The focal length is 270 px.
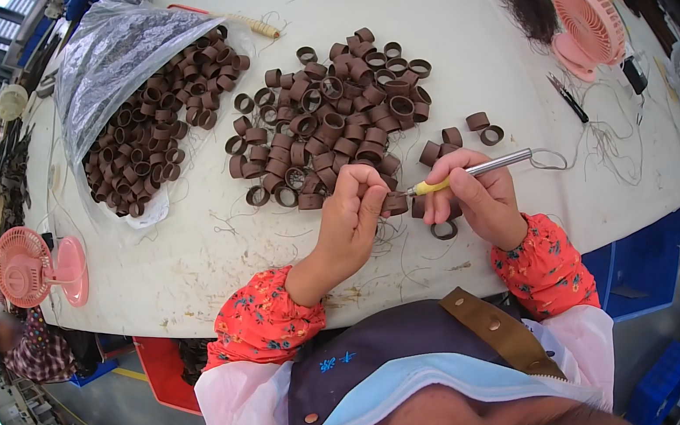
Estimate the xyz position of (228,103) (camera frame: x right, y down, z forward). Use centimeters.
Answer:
(-17.7, -17.9, 38.2)

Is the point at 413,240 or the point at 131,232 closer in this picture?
the point at 413,240

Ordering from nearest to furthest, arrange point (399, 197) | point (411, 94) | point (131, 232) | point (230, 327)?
1. point (399, 197)
2. point (230, 327)
3. point (411, 94)
4. point (131, 232)

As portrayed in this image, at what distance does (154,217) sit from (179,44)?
285 mm

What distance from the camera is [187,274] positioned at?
38.0 centimetres

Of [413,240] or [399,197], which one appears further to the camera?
[413,240]

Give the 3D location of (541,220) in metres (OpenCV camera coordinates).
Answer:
(0.242, 0.004, 0.255)

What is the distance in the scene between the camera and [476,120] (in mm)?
313

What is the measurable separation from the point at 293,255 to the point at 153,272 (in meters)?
0.280

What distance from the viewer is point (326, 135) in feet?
1.101

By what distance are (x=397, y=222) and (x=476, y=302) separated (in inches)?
5.76

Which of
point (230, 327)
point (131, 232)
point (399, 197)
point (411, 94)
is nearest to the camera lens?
point (399, 197)

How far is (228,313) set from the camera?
31.4 cm

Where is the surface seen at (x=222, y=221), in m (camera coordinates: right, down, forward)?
(-0.175, 0.011, 0.375)

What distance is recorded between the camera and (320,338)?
33.5 cm

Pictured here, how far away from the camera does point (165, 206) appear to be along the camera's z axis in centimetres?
38.3

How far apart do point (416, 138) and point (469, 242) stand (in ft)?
0.511

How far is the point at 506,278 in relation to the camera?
0.894 ft

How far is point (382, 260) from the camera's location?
34.3 cm

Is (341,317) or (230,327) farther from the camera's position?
(341,317)

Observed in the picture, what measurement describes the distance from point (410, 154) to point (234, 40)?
333 mm

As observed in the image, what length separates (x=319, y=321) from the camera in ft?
0.985

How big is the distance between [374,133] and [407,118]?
0.048 metres
